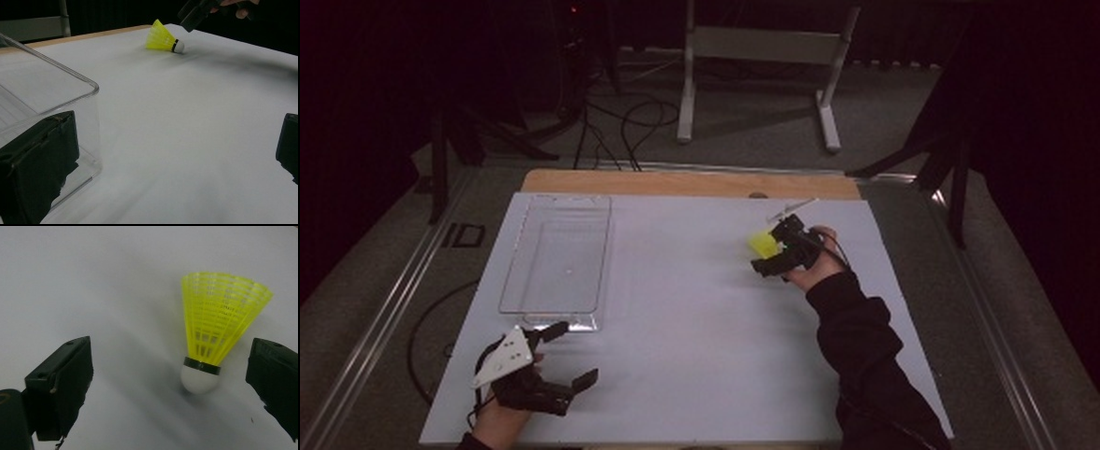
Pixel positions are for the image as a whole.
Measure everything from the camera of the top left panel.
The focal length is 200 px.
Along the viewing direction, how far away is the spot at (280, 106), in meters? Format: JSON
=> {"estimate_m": 0.290}
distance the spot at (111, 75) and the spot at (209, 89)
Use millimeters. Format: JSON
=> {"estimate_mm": 160}
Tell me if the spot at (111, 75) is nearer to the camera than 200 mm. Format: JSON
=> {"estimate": false}
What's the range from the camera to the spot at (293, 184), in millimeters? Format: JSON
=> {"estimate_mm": 178}
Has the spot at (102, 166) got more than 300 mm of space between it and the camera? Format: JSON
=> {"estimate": false}
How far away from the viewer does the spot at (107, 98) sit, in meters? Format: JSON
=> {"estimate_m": 0.272}
